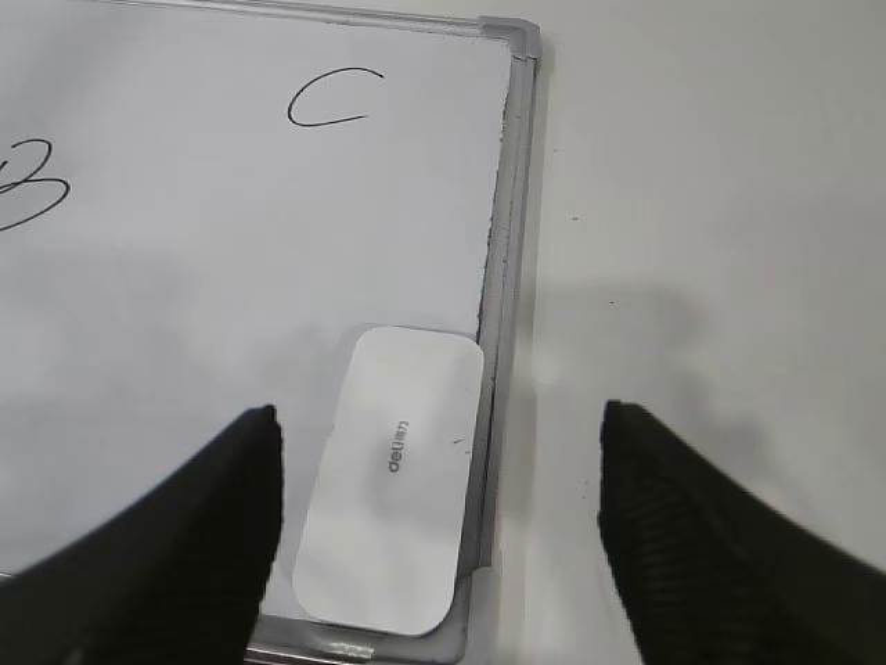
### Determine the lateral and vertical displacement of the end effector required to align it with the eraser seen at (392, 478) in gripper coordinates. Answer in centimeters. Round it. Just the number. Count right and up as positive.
[-2, -11]

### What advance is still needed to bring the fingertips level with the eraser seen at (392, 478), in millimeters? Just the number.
128

